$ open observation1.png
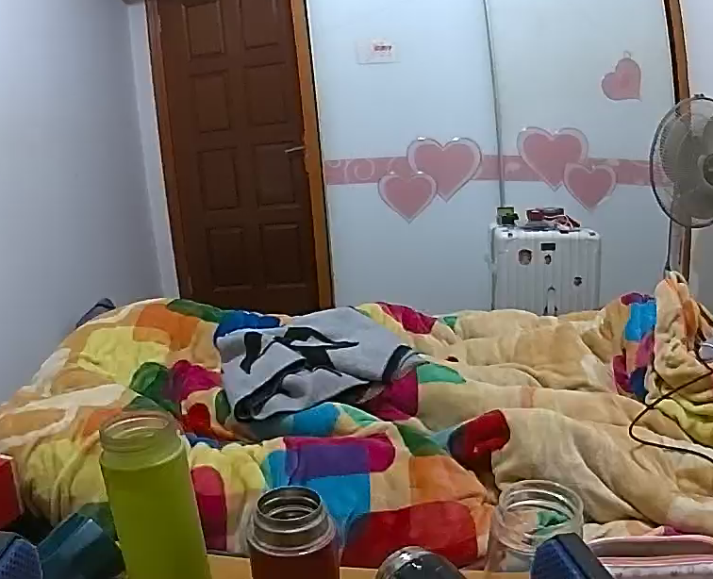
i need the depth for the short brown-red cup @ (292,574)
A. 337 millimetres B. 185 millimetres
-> A. 337 millimetres
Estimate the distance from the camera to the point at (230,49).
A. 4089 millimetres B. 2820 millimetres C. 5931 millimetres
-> B. 2820 millimetres
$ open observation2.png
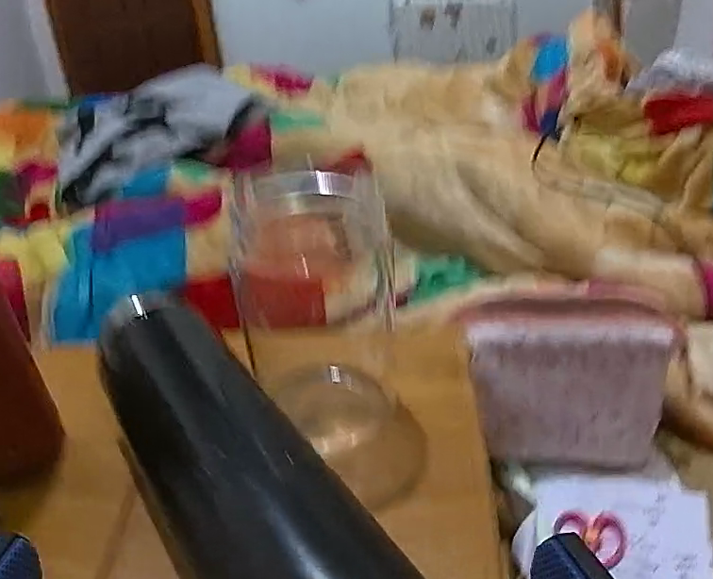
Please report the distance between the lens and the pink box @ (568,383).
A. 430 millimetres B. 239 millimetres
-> A. 430 millimetres
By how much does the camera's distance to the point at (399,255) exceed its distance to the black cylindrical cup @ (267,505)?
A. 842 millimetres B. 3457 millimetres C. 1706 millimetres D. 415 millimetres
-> D. 415 millimetres
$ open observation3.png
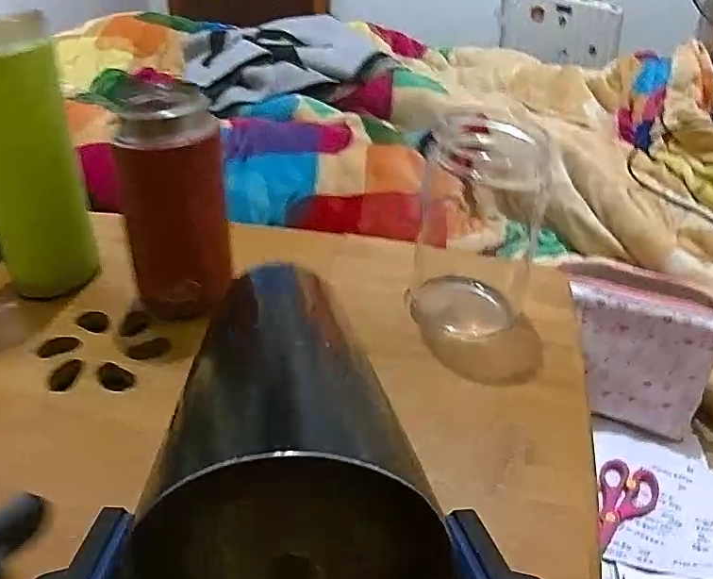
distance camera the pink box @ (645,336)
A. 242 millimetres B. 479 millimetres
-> B. 479 millimetres
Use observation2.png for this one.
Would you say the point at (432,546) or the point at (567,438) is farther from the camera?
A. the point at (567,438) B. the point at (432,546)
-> A. the point at (567,438)
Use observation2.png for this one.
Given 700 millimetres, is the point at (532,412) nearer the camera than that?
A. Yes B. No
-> A. Yes
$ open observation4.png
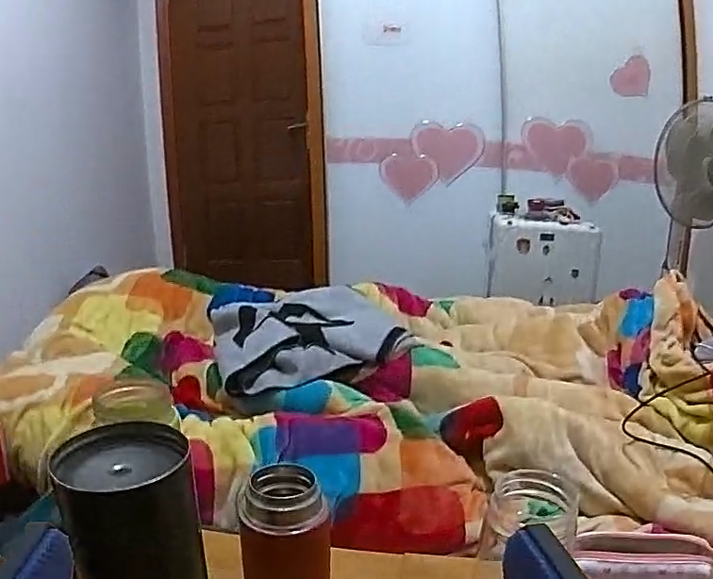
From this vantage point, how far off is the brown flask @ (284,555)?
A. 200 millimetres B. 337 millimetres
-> B. 337 millimetres
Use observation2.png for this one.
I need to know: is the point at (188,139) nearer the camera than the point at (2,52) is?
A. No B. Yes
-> B. Yes
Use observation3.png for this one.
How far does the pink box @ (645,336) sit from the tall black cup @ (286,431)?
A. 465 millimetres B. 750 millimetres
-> A. 465 millimetres
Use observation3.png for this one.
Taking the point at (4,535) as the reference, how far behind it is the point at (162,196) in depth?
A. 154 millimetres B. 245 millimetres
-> A. 154 millimetres
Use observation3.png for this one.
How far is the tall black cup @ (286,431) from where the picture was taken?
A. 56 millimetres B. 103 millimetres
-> B. 103 millimetres
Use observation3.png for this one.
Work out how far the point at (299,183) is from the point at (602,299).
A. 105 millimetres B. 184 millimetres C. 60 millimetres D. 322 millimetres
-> D. 322 millimetres
